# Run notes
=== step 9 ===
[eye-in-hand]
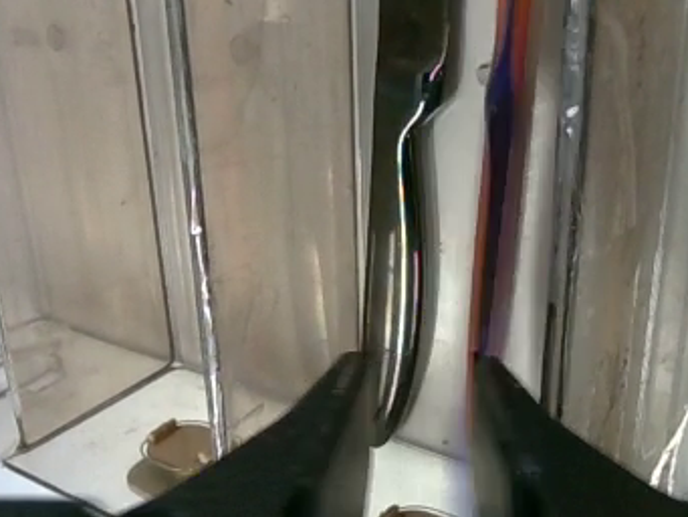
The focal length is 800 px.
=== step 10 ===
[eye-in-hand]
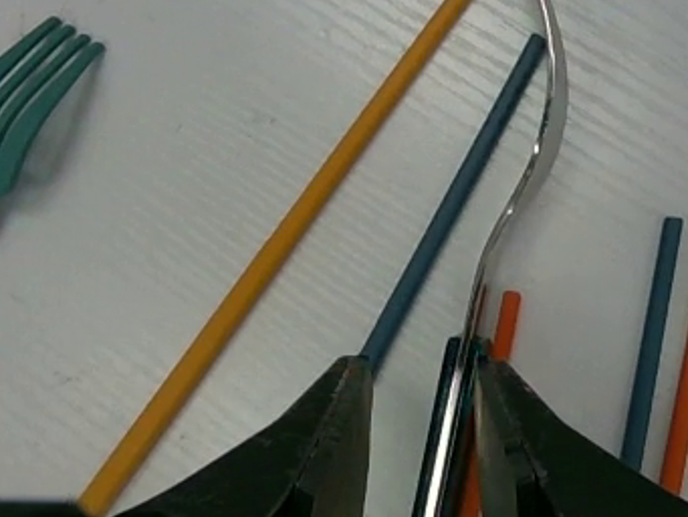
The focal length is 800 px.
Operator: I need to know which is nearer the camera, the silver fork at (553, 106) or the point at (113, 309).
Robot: the silver fork at (553, 106)
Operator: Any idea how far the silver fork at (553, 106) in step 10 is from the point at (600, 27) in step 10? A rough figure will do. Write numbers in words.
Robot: two centimetres
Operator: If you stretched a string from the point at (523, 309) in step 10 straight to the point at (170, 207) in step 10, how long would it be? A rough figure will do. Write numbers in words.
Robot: nine centimetres
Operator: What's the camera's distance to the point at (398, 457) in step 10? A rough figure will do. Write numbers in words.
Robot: nineteen centimetres
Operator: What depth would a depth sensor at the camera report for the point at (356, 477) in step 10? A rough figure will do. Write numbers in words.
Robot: thirteen centimetres
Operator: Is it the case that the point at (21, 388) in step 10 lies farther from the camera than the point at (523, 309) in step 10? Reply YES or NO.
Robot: YES
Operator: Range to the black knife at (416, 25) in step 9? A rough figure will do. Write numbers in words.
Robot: nineteen centimetres
